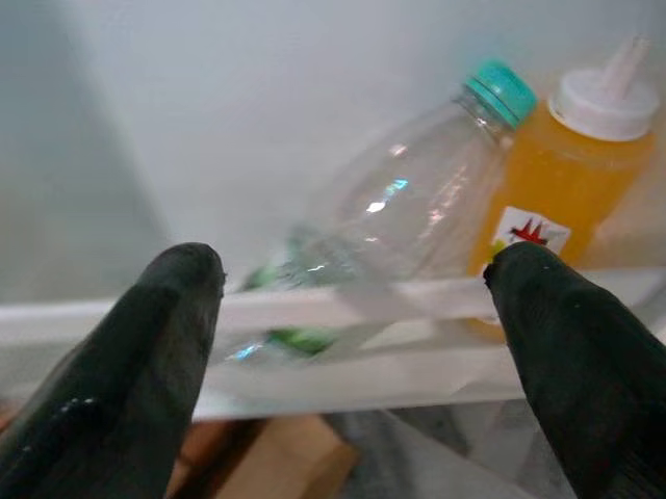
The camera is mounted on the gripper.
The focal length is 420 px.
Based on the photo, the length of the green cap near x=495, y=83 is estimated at 27 millimetres.
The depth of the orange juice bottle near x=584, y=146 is 146 millimetres.
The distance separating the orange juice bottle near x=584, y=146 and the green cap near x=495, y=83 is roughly 43 millimetres.
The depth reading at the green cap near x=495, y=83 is 167 millimetres.
